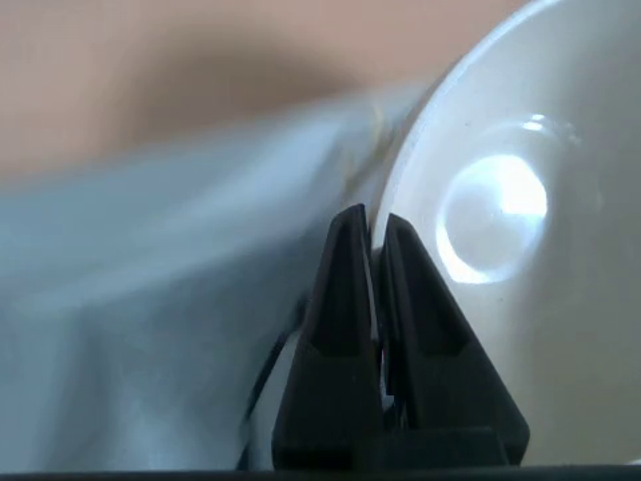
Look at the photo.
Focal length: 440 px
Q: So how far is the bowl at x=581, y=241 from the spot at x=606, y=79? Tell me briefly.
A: Roughly 6.5 centimetres in a straight line.
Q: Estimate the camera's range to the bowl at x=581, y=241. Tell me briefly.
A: Maybe 17.4 centimetres.
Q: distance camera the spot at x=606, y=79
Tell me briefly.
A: Somewhere near 14.2 centimetres.
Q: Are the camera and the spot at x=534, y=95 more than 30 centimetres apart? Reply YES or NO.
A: NO
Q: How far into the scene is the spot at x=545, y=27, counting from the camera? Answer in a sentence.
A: It's roughly 12.3 centimetres from the lens.
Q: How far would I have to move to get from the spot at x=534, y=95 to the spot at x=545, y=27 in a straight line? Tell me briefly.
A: 3.0 centimetres or so.
